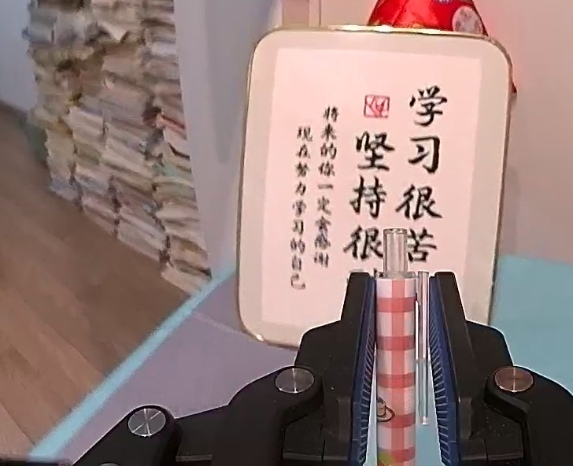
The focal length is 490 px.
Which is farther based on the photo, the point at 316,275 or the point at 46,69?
the point at 46,69

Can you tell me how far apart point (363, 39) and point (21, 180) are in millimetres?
1873

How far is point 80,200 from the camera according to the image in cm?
153.1

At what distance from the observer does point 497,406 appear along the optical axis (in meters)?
0.073

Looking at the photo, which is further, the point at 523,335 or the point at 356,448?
the point at 523,335

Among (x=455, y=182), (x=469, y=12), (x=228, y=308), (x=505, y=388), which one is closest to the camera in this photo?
(x=505, y=388)

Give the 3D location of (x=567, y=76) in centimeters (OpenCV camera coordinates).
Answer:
(32.5, -17.9, 47.5)

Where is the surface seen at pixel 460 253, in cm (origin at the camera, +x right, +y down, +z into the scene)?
(12.2, 1.6, 32.8)

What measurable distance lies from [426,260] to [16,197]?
1783 mm

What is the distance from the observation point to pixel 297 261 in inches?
14.32

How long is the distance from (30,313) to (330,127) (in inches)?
45.46

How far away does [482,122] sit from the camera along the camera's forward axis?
309mm

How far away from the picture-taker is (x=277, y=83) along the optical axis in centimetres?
34.7

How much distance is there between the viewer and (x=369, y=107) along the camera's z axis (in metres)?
0.330

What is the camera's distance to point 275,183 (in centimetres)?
35.9

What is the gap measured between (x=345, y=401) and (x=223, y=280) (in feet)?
1.231

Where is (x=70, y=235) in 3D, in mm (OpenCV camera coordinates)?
(-702, 30, 1460)

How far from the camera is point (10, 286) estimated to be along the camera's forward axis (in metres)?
1.265

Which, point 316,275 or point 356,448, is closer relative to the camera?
point 356,448

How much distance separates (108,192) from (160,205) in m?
0.286

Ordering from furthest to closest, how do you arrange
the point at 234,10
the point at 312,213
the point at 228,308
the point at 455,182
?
the point at 234,10, the point at 228,308, the point at 312,213, the point at 455,182

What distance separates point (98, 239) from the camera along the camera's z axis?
56.52 inches

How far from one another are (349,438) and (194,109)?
782mm
